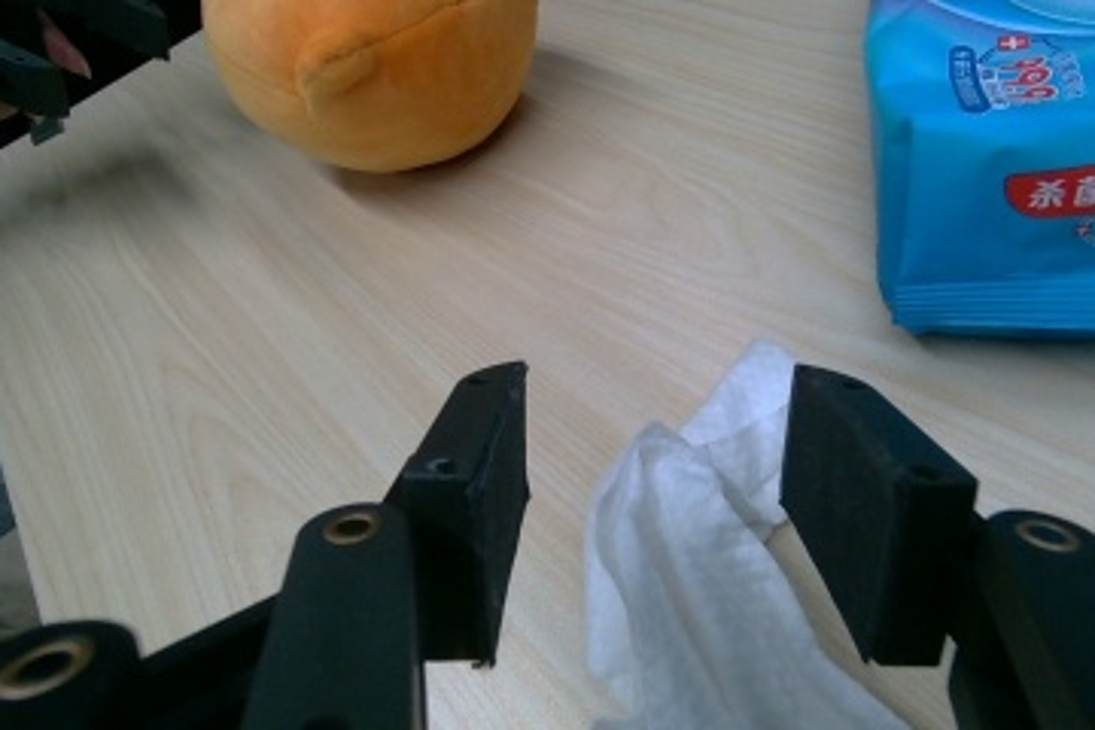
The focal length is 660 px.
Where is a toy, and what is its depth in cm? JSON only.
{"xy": [381, 83], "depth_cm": 24.1}
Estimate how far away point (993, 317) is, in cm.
15.8
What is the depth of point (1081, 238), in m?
0.14
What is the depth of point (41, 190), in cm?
41.6
